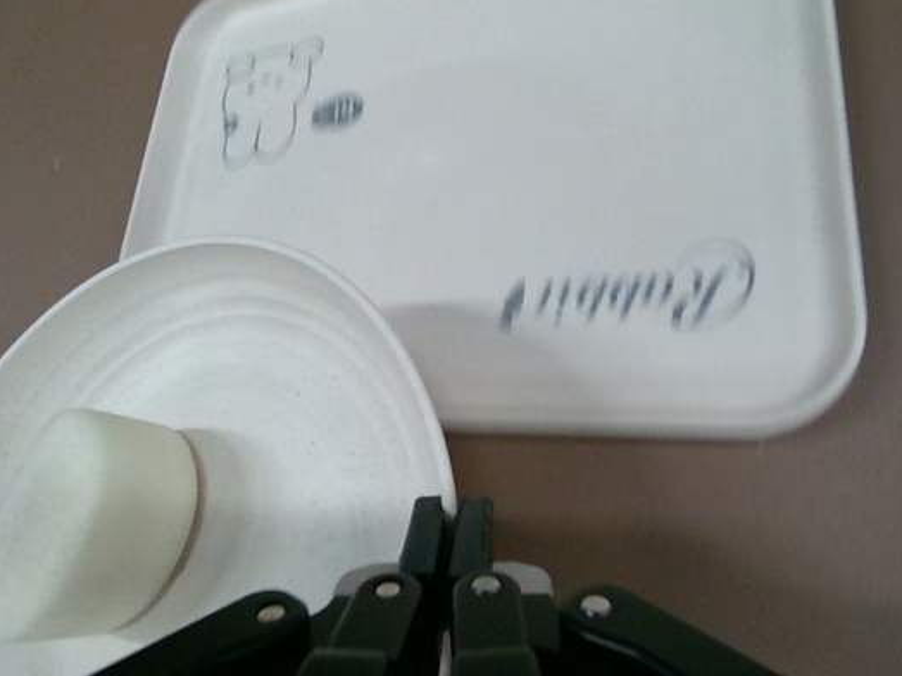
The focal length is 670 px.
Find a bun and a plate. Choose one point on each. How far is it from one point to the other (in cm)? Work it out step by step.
Bun: at (90, 523), depth ~ 18.0 cm
Plate: at (268, 394), depth ~ 20.9 cm
Offset across the image ~ 4.9 cm
Depth offset = 20.9 - 18.0 = 2.9 cm
Total distance = sqrt(offset across the image**2 + depth offset**2) = sqrt(4.9**2 + 2.9**2) = 5.7 cm
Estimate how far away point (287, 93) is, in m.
0.314
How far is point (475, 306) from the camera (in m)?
0.242
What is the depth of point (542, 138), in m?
0.254
